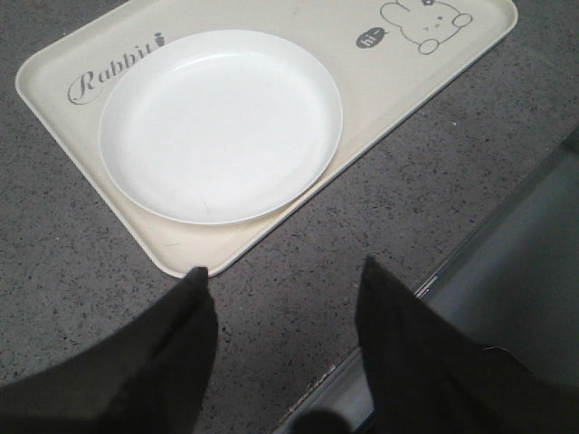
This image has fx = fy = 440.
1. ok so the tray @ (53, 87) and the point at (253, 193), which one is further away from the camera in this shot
tray @ (53, 87)
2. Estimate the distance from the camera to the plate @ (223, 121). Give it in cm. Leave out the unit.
35.5
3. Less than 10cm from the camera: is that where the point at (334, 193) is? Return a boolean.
false
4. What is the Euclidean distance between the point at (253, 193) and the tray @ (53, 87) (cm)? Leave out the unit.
20.7
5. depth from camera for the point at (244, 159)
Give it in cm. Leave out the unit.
33.7
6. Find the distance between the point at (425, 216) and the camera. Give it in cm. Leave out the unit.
31.2
